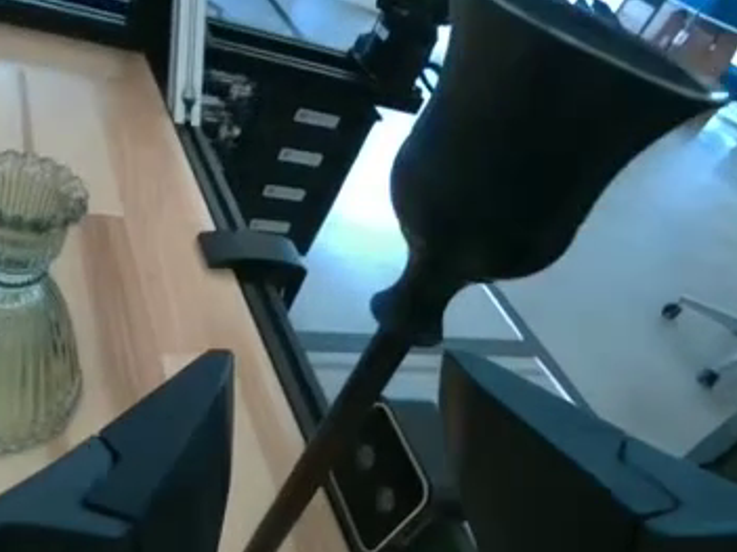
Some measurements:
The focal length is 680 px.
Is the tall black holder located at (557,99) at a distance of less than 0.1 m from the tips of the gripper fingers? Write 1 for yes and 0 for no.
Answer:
1
